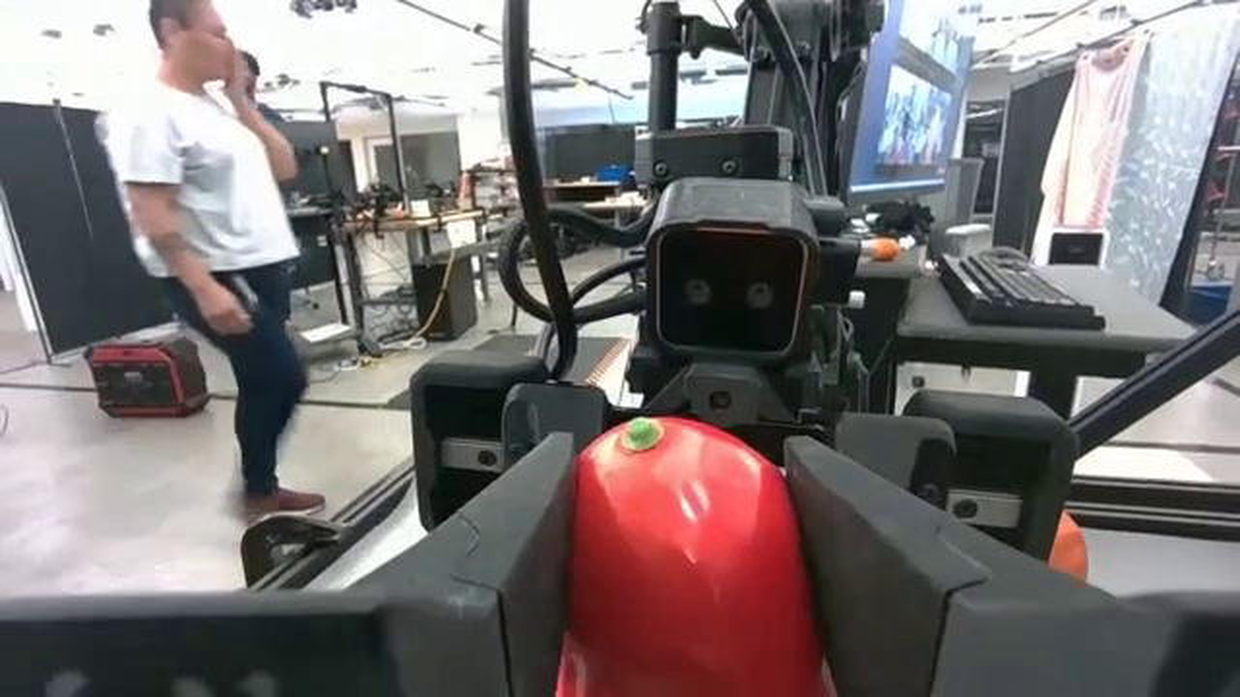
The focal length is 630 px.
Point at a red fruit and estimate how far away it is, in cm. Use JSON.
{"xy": [690, 610], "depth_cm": 8.3}
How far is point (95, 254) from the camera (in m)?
4.05
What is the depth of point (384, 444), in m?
2.75
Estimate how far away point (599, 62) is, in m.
4.98
